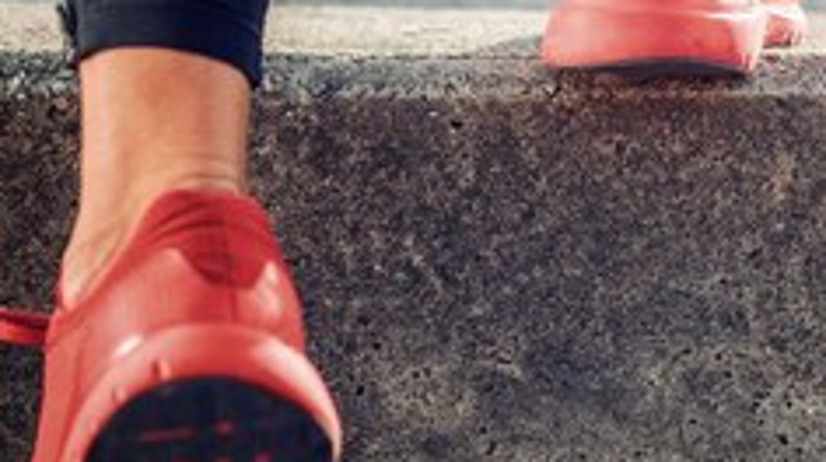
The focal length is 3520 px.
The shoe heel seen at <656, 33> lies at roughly 132.5 cm from the camera.
